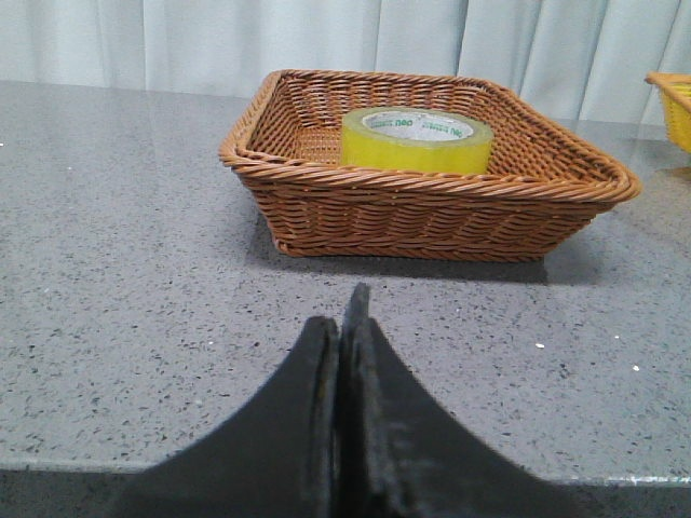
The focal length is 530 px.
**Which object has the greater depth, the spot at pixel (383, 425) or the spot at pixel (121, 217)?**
the spot at pixel (121, 217)

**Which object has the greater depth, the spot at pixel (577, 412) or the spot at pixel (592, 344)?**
the spot at pixel (592, 344)

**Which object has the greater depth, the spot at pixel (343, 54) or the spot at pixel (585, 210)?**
the spot at pixel (343, 54)

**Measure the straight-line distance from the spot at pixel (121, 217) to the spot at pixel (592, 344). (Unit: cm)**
29.9 centimeters

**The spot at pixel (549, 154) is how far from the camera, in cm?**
39.8 centimeters

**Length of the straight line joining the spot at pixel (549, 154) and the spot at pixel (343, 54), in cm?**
41.5 centimeters

